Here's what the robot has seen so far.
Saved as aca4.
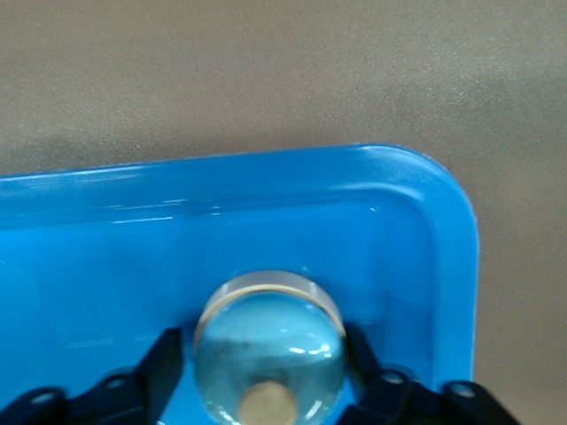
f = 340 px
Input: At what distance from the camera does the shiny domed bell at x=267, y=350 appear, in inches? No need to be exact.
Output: Around 5 inches
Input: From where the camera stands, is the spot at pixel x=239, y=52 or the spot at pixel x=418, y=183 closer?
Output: The spot at pixel x=418, y=183
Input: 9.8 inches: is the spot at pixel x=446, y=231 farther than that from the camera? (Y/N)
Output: N
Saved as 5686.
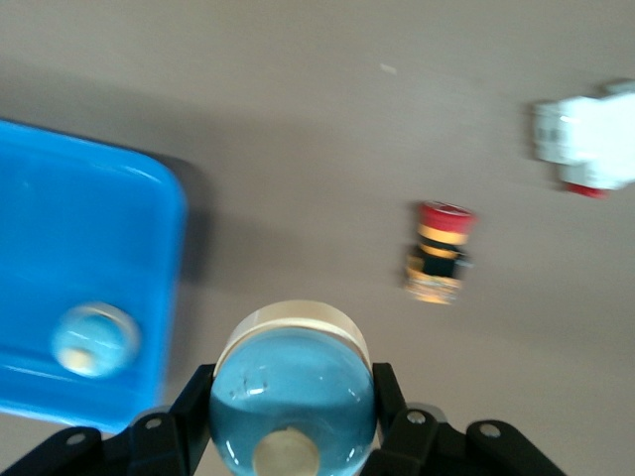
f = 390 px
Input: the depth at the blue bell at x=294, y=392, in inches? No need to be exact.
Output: Around 5 inches
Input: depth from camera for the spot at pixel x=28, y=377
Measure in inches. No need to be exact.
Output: Around 14 inches
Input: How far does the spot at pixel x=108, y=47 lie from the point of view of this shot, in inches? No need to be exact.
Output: Around 11 inches
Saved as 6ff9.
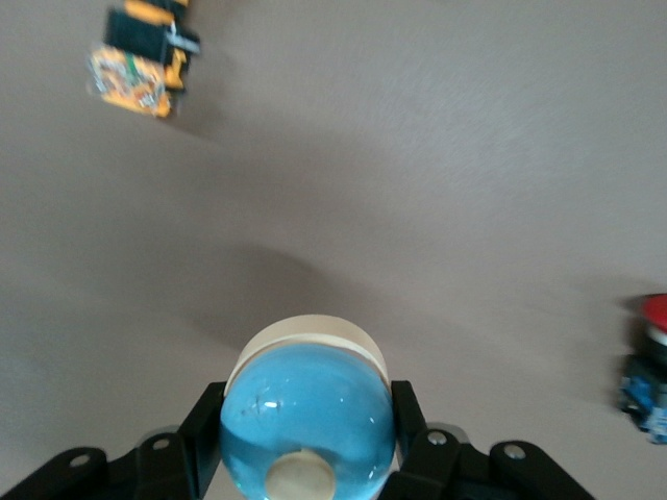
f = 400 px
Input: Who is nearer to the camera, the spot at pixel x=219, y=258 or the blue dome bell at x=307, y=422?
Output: The blue dome bell at x=307, y=422
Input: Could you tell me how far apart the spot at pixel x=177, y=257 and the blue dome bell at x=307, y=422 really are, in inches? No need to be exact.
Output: Around 6 inches
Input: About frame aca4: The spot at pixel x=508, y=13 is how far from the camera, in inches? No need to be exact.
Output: Around 5 inches
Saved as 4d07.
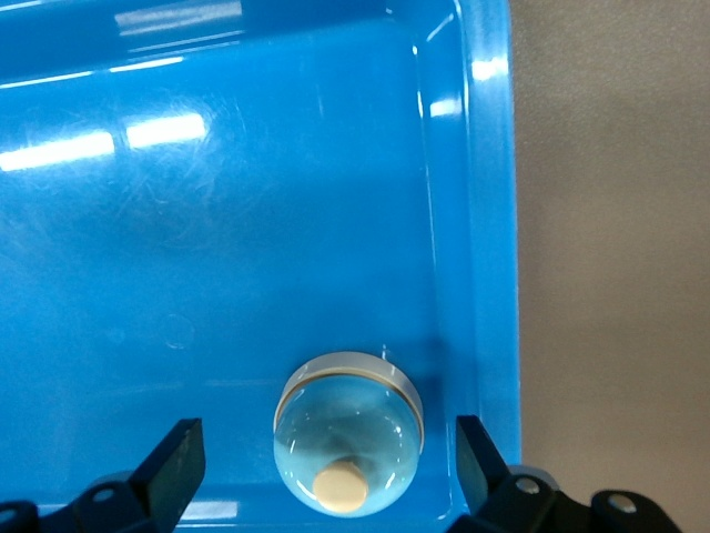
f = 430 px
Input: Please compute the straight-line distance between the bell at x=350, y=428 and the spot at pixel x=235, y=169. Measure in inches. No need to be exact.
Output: Around 4 inches
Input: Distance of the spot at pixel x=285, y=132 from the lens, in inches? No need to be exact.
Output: Around 6 inches
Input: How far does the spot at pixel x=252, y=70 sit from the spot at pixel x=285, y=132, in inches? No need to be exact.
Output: Around 1 inch
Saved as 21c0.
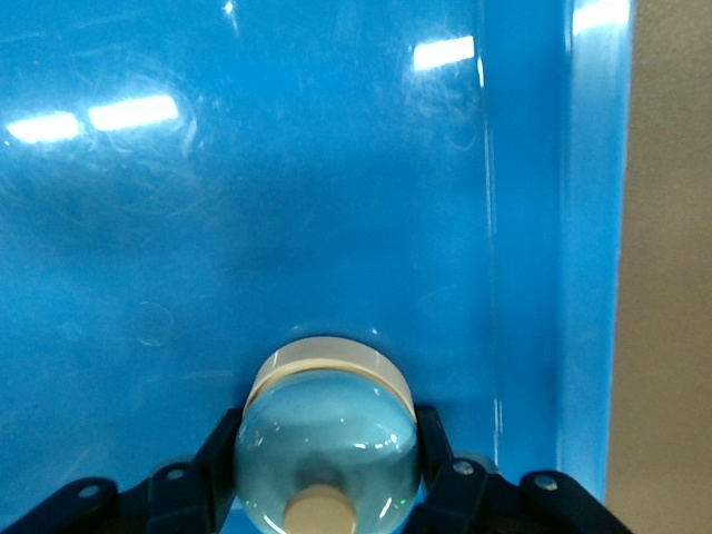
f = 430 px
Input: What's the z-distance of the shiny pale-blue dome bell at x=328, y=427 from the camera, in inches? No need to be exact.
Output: Around 5 inches
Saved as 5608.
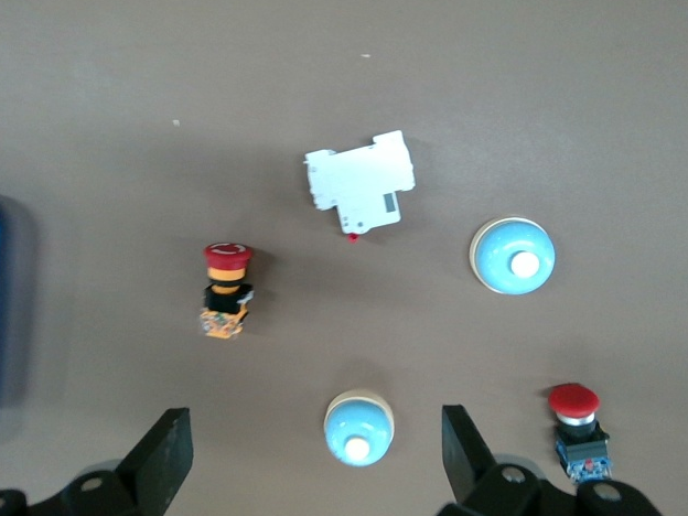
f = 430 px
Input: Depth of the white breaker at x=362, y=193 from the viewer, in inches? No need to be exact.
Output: Around 13 inches
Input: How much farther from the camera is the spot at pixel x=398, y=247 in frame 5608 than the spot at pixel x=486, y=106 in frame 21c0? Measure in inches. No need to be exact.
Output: 10 inches
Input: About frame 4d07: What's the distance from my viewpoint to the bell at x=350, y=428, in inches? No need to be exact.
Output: Around 6 inches
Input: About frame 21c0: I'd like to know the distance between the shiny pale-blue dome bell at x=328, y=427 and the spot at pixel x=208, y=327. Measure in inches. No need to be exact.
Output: Around 2 inches
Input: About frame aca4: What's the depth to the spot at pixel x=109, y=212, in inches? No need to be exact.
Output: Around 6 inches
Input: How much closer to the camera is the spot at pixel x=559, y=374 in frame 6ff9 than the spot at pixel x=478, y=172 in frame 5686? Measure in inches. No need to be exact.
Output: 3 inches
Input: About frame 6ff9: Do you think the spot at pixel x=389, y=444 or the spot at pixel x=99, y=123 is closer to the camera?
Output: The spot at pixel x=389, y=444
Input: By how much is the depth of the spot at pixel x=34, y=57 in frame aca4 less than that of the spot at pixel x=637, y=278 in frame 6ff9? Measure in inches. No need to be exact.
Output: 4 inches
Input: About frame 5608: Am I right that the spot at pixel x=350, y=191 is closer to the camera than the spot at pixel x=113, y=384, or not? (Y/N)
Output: Y
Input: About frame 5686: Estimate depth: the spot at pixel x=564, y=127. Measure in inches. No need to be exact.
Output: Around 10 inches
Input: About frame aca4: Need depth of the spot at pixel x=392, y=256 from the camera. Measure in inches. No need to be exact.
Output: Around 6 inches
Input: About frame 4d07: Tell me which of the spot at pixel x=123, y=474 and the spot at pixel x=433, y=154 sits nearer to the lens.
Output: The spot at pixel x=433, y=154
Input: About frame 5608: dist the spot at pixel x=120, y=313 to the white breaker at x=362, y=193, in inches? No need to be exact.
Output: Around 10 inches
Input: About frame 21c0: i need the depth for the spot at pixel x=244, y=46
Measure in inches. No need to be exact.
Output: Around 5 inches
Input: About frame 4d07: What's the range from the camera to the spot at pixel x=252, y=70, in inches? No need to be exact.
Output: Around 6 inches
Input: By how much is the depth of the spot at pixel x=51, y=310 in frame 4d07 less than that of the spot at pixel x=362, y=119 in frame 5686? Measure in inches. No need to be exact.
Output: 4 inches
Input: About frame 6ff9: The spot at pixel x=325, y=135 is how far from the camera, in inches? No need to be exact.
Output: Around 8 inches
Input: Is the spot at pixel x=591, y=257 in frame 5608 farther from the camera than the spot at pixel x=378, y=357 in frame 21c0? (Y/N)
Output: Y
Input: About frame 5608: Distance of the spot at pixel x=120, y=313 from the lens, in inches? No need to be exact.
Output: Around 16 inches
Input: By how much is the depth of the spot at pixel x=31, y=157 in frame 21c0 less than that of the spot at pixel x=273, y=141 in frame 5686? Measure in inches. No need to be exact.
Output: 7 inches
